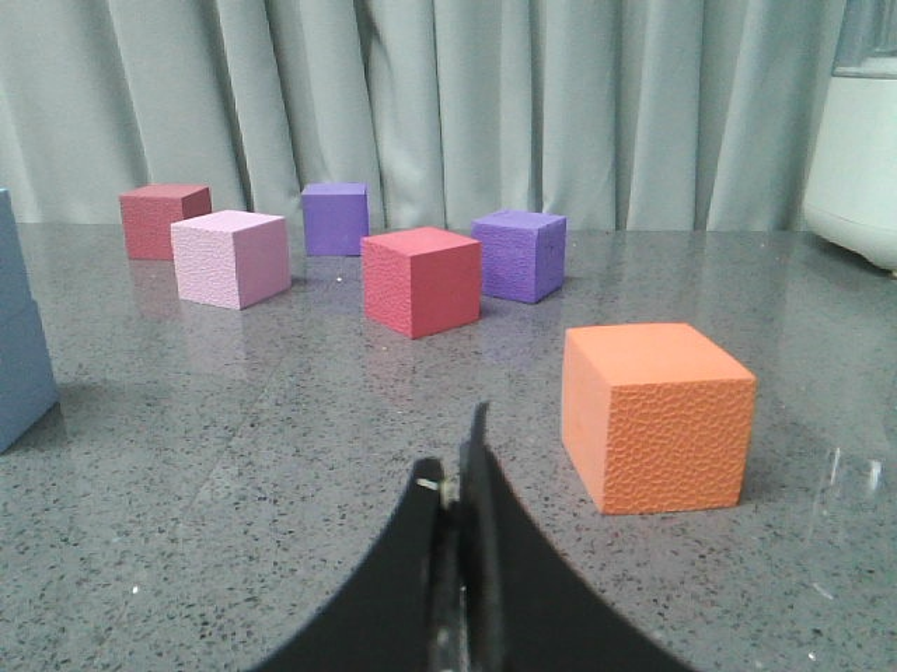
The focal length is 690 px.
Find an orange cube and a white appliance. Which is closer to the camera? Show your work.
Orange cube: pixel (655, 412), depth: about 26.8 cm
White appliance: pixel (855, 140), depth: about 59.3 cm
Compare the depths: 26.8 < 59.3
Closer to the camera: orange cube
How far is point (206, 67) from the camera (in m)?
0.721
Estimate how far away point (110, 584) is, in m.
0.247
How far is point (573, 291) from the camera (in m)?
0.562
